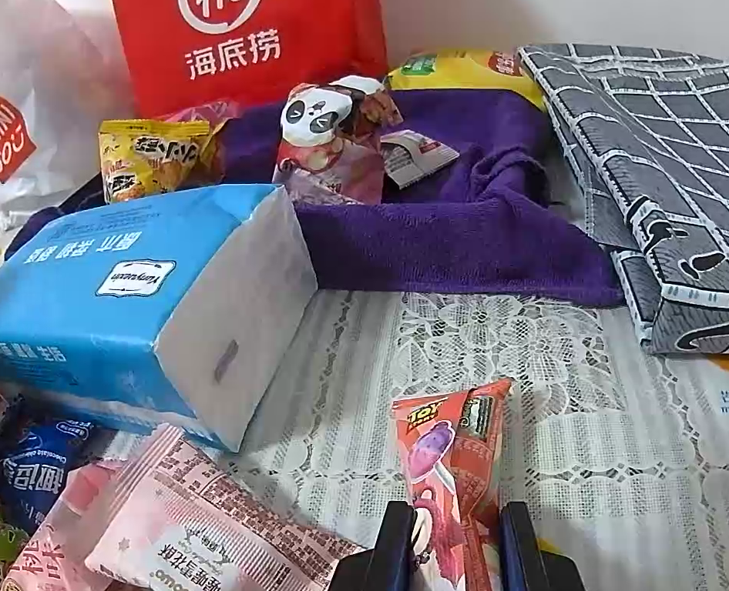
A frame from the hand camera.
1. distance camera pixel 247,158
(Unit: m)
It's roughly 0.367m from the lens.
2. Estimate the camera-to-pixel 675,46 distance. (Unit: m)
Close to 0.369m.
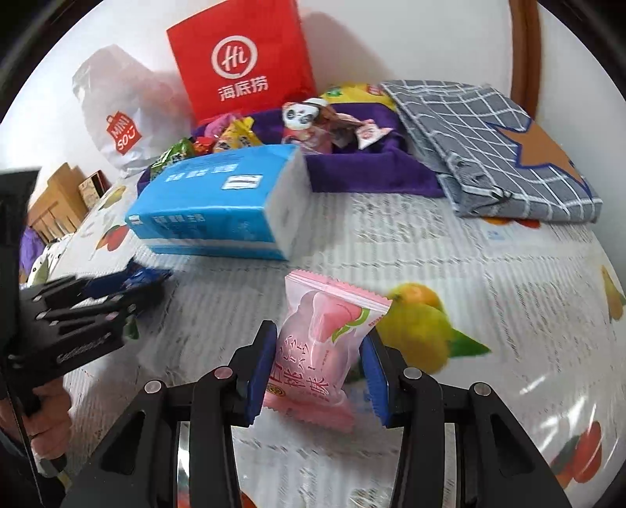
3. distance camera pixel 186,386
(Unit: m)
It's roughly 0.070m from the lens.
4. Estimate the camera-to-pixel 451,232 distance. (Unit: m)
Close to 0.172m.
